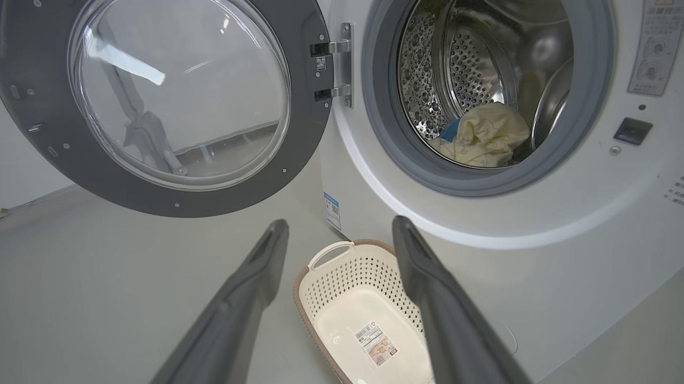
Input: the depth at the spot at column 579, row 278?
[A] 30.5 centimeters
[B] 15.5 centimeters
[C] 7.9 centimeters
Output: A
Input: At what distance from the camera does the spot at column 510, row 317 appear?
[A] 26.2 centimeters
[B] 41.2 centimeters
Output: B
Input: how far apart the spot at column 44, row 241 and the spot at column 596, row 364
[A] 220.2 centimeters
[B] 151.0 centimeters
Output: B
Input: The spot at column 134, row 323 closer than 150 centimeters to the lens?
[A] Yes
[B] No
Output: A
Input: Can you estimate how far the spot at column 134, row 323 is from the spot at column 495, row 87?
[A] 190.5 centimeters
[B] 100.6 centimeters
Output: B
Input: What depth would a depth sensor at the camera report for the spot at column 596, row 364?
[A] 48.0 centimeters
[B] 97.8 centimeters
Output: A
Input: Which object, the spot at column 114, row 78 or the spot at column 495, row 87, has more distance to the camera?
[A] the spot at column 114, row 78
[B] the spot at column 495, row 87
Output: B
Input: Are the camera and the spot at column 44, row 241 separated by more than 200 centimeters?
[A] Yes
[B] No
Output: B
